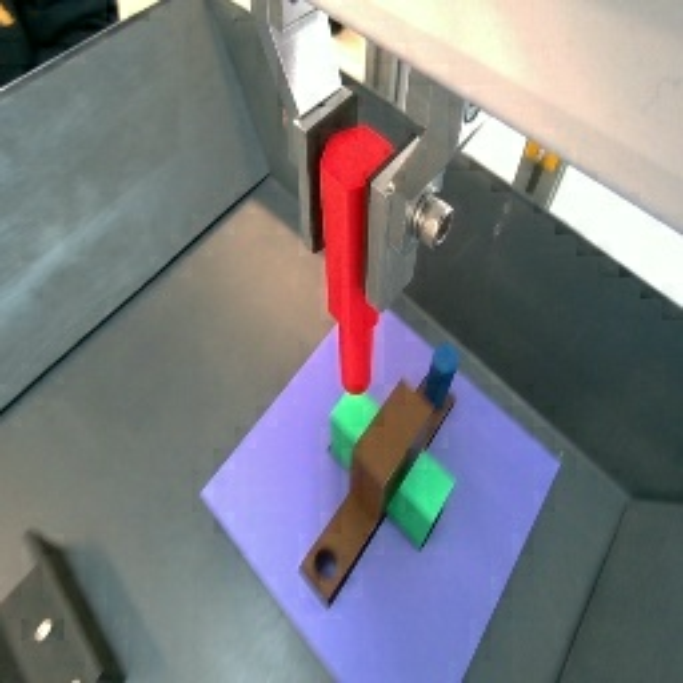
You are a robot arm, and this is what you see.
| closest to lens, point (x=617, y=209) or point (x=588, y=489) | Point (x=588, y=489) |
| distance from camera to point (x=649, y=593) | 0.34 m |
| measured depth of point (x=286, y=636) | 0.36 m |
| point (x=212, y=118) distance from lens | 0.56 m |
